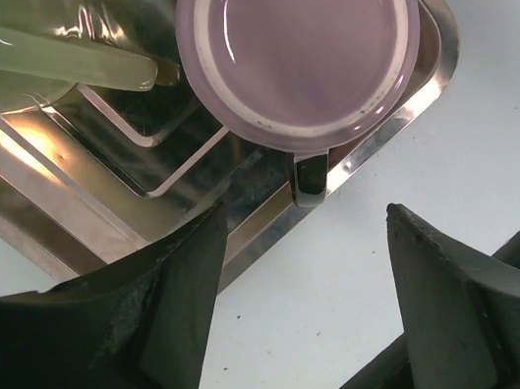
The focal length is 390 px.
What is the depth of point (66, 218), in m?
0.214
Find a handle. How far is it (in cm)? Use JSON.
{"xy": [306, 170], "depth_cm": 15.6}
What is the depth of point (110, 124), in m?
0.205
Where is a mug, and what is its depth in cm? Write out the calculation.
Location: (298, 18)
Edge pixels: (184, 67), (413, 67)
Size in the image = 413 - 184 = 229 px
Actual size: about 7.7 cm
Distance from the camera = focal length * actual size / size in the image = 390 * 7.7 / 229 = 13.1 cm
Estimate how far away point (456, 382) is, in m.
0.080
